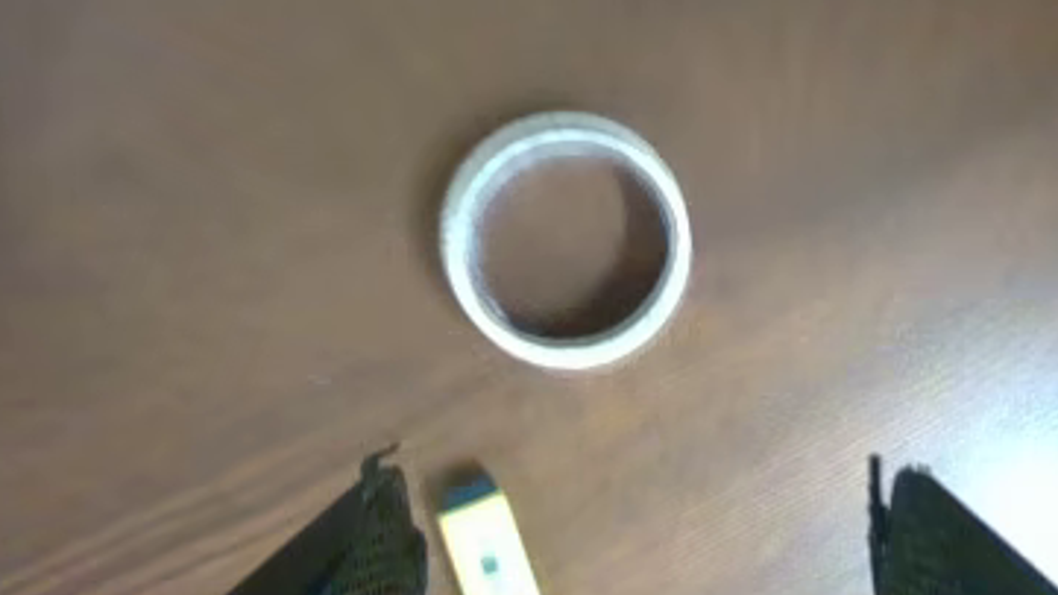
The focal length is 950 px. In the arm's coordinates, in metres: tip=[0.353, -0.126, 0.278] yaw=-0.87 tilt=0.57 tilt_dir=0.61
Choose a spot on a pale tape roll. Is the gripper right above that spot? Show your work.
Pale tape roll: at (558, 136)
Spot straight below the gripper: (612, 358)
Offset right in the image ≈ -0.021 m
Offset up in the image ≈ 0.085 m
Image right, in the arm's axes = (cos(yaw), sin(yaw)) = (cos(-0.87), sin(-0.87)) = (0.645, -0.764)
Image up, in the arm's axes = (-sin(yaw), cos(yaw)) = (0.764, 0.645)
Move = offset right × image right + offset up × image up = -0.021 × (0.645, -0.764) + 0.085 × (0.764, 0.645) = (0.051, 0.071) m
New position = tip + move = (0.353, -0.126) + (0.051, 0.071) = (0.404, -0.055) m
Length of the move = √(0.051² + 0.071²) = 0.087 m
Lined up (within 0.02 m)? 0.087 ≥ 0.02, so no
